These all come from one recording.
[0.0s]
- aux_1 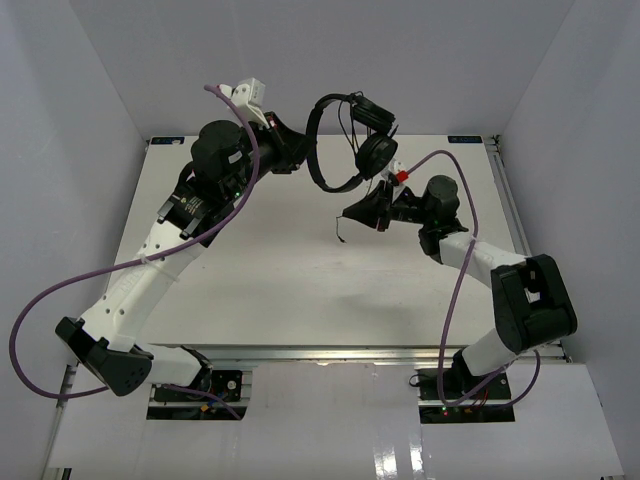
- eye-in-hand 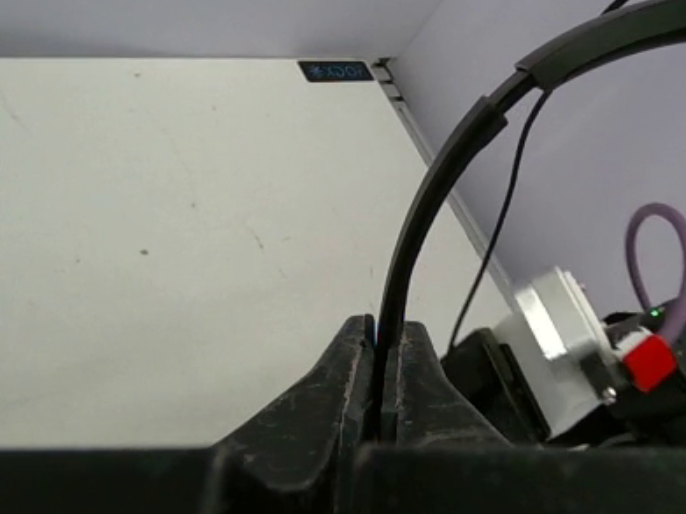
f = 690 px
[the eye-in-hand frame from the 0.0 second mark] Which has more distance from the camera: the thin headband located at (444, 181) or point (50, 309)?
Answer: It would be point (50, 309).
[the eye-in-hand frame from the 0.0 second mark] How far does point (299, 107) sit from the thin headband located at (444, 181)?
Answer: I get 71 centimetres.
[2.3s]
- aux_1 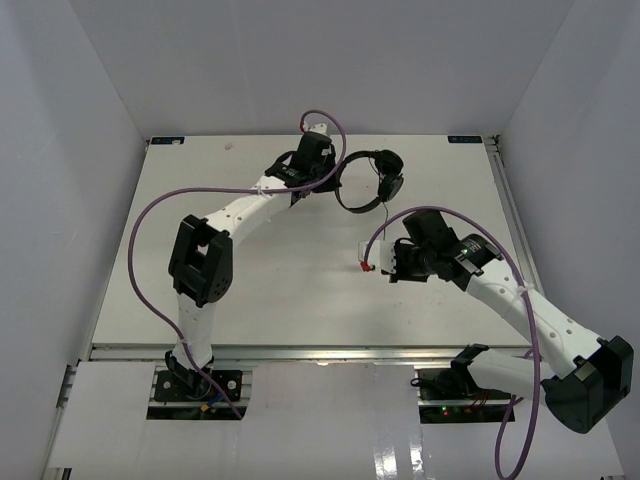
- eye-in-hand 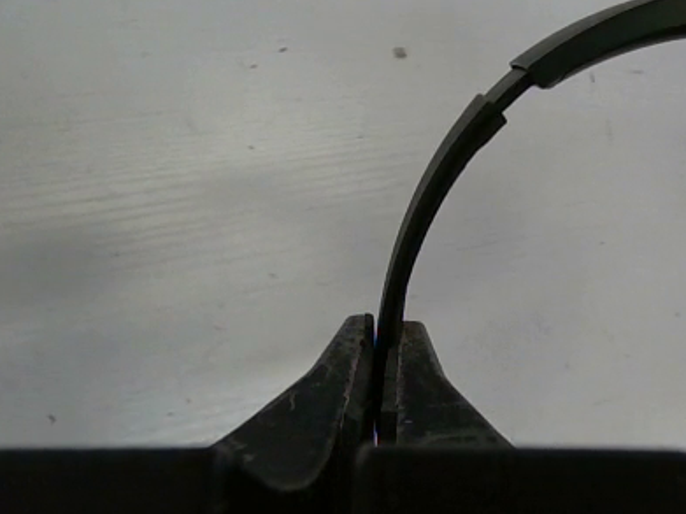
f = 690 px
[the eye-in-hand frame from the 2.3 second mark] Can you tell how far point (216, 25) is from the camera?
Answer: 29 centimetres or so.
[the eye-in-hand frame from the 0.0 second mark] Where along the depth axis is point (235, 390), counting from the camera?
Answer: Maybe 60 centimetres.
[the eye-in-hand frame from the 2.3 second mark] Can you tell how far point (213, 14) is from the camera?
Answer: It's about 29 centimetres away.
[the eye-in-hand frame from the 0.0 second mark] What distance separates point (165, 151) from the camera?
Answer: 69 centimetres, roughly.
